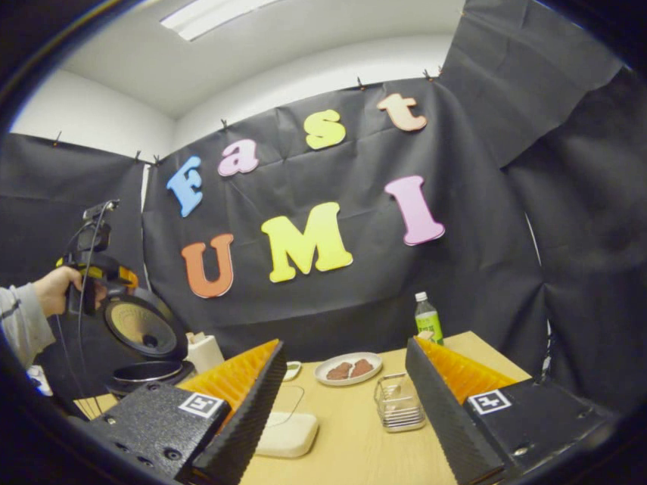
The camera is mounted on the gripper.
### Assess if the green bottle located at column 429, row 321 is at a larger distance from the camera than the spot at pixel column 203, row 148.
Nope

### I want to know how far the spot at pixel column 253, row 218 is from the camera. [centimeters] Leave out the unit.
109.2

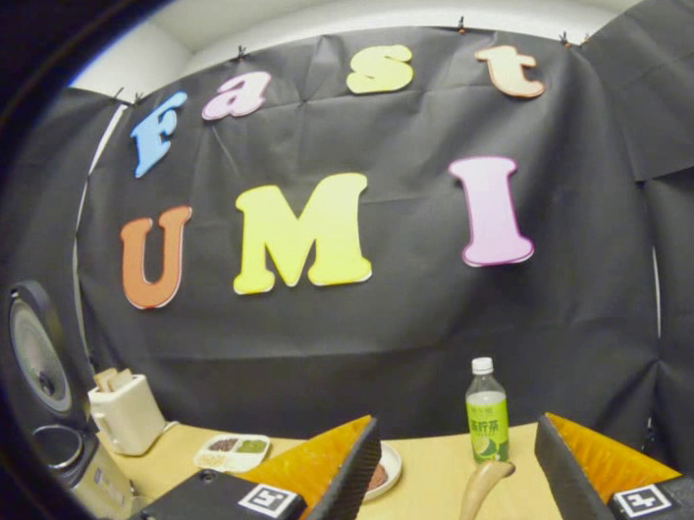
### Assess if the spot at pixel column 362, row 166 is at a larger distance from the camera than the bench located at column 435, row 490.
Yep

### I want to know how far the spot at pixel column 599, row 251 is from the camera. [centimeters] Leave out the unit.
59.7

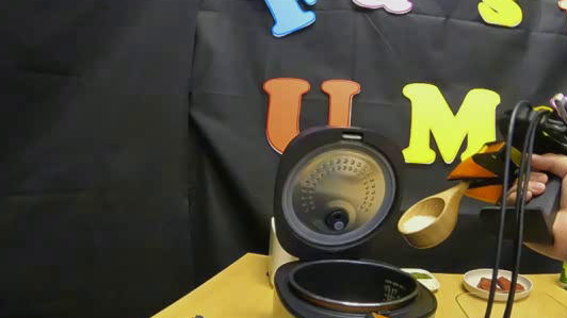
### Assess if the spot at pixel column 311, row 248 is at a larger distance from the camera than the open rice cooker located at column 352, row 310.
Yep

### I want to know how far the spot at pixel column 173, row 12 is from the camera. [centimeters] Leave out the unit.
98.0

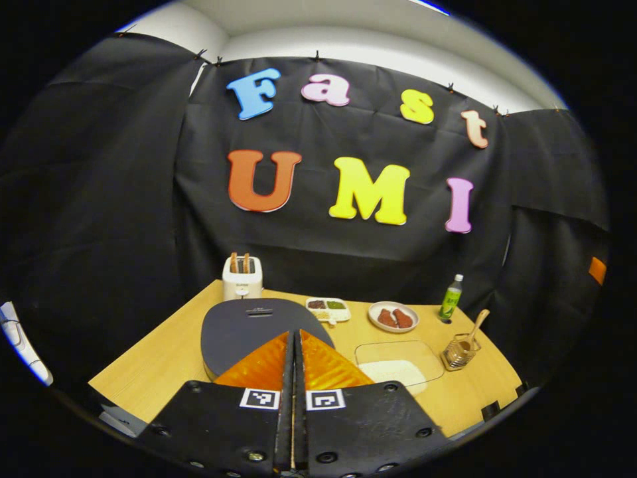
### Assess if the toaster located at column 243, row 277 is at a larger distance from the camera than the closed rice cooker located at column 251, row 328.
Yep

### I want to know how far the light wooden table located at column 165, row 361 is from the camera. [centimeters] Leave out the unit.
30.0

